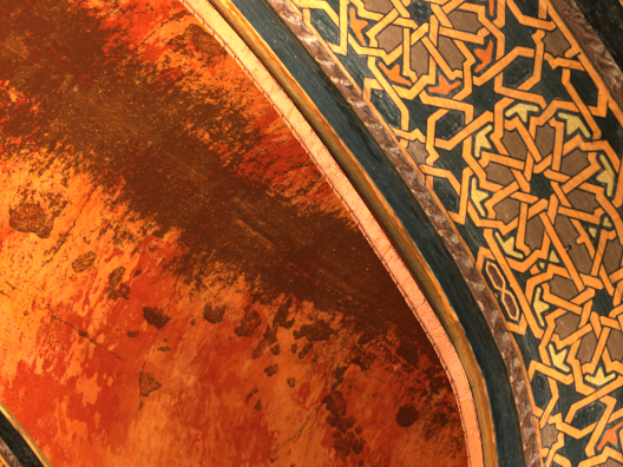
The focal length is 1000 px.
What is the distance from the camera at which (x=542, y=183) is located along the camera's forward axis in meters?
3.25

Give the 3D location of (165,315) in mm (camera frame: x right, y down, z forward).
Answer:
(-740, 436, 5449)

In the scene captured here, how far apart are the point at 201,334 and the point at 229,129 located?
111 centimetres

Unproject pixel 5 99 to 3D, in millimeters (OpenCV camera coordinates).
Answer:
(-1394, -605, 5001)

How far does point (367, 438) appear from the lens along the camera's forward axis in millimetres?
6097

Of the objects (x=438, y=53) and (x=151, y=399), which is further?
(x=151, y=399)

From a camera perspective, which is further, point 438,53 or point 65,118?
point 65,118

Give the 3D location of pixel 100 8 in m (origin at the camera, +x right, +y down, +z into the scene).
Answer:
(-0.94, -1.00, 4.83)

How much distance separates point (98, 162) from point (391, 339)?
2023 mm

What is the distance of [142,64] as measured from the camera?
5.03 meters

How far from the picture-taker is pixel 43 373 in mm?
4922

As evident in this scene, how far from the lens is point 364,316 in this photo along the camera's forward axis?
600 cm

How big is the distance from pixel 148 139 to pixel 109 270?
68cm

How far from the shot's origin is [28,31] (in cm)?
490

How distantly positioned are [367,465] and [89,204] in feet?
7.44

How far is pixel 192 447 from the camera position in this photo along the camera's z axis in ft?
17.3

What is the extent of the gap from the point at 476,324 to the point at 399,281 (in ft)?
1.08

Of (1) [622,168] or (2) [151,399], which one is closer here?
(1) [622,168]

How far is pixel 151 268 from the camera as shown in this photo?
5.42 meters

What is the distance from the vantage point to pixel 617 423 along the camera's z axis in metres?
2.83

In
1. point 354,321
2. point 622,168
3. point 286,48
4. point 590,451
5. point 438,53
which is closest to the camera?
point 590,451

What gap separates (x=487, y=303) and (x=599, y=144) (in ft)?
2.17

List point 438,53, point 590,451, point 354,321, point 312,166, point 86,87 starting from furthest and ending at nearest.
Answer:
point 354,321, point 312,166, point 86,87, point 438,53, point 590,451
